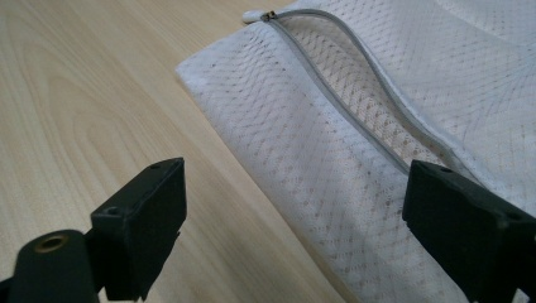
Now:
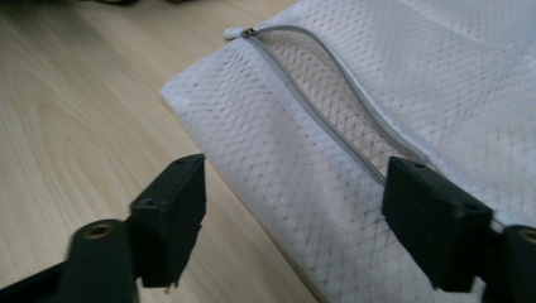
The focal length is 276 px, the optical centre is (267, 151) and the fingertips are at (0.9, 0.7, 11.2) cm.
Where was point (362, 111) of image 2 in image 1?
[385, 100]
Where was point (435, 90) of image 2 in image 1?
[459, 84]
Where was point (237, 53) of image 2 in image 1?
[256, 36]
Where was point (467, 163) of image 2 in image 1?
[491, 159]
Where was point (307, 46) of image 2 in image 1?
[329, 33]
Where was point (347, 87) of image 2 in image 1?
[369, 76]
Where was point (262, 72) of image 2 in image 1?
[283, 56]
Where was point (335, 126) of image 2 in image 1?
[357, 115]
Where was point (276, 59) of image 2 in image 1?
[297, 44]
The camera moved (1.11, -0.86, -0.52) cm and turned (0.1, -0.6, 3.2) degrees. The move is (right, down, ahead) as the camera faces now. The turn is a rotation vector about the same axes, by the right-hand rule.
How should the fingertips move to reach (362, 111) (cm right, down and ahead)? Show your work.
Match in image 1: (385, 100)
Lens distortion: small
With the camera's turn undone = (385, 100) rotated by (-0.1, 0.6, -3.2) degrees = (385, 94)
Shift in x = 385 - 362 = 23 px
Pixels from centre = 385 - 267 = 118 px
Depth = (focal length × move right - pixels from centre × move ahead) / shift = (276 × 1.11 - 118 × (-0.52)) / 23 = (306.36 - (-61.36)) / 23 = 367.72 / 23 = 16.0 cm
Right of the camera = (x - centre x) × depth / focal length = (362 - 267) × 16.0 / 276 = 5.5 cm
Down from the camera = (y - centre y) × depth / focal length = (111 - 151) × 16.0 / 276 = -2.3 cm
Offset = (right, down, depth) - fingertips = (5.5, -2.3, 16.0) - (0.9, 0.7, 11.2) = (4.6, -3.0, 4.8) cm
Between the fingers? no
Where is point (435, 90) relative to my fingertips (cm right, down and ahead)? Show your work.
Match in image 1: (459, 84)
Lens distortion: small
With the camera's turn undone = (459, 84) rotated by (-0.1, 0.6, -3.2) degrees = (459, 73)
Shift in x = 459 - 435 = 24 px
Pixels from centre = 459 - 267 = 192 px
Depth = (focal length × move right - pixels from centre × move ahead) / shift = (276 × 1.11 - 192 × (-0.52)) / 24 = (306.36 - (-99.84)) / 24 = 406.2 / 24 = 16.9 cm
Right of the camera = (x - centre x) × depth / focal length = (435 - 267) × 16.9 / 276 = 10.3 cm
Down from the camera = (y - centre y) × depth / focal length = (90 - 151) × 16.9 / 276 = -3.7 cm
Offset = (right, down, depth) - fingertips = (10.3, -3.7, 16.9) - (0.9, 0.7, 11.2) = (9.4, -4.4, 5.7) cm
Between the fingers? no
